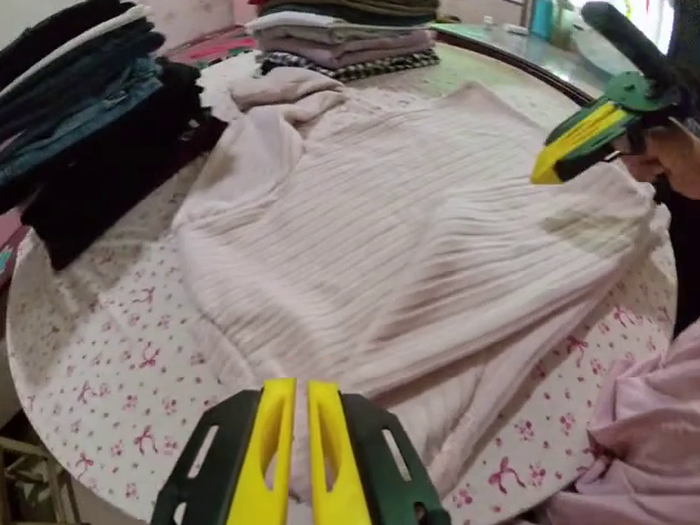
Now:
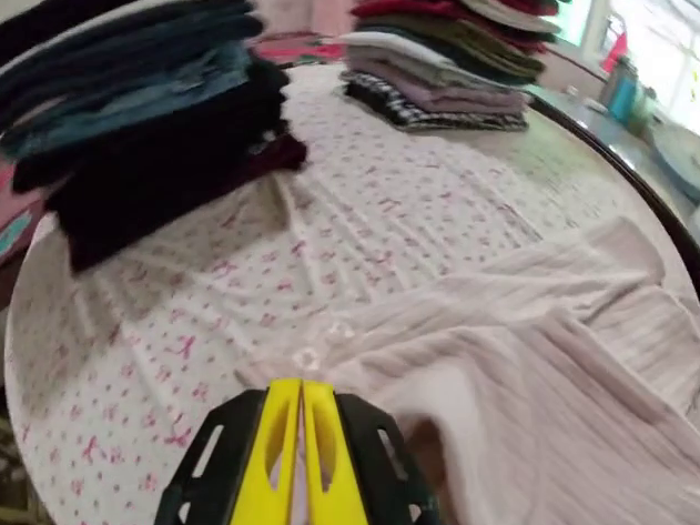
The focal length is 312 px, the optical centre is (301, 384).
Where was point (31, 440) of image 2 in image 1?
[37, 405]
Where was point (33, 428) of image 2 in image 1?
[38, 396]
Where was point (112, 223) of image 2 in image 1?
[80, 222]
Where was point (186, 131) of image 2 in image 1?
[124, 135]
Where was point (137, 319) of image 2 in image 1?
[109, 287]
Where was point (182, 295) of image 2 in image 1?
[142, 260]
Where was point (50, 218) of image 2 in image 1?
[28, 236]
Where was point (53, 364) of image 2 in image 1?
[49, 342]
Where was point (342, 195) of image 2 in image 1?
[263, 154]
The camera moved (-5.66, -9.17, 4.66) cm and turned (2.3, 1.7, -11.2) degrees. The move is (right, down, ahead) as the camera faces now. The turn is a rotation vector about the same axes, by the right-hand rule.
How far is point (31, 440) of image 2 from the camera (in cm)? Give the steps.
Match in image 1: (37, 405)
Lens distortion: too large to triangulate
Estimated depth ~ 27.7 cm
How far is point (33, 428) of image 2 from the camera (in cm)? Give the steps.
Match in image 1: (38, 396)
Lens distortion: too large to triangulate
Estimated depth ~ 28.2 cm
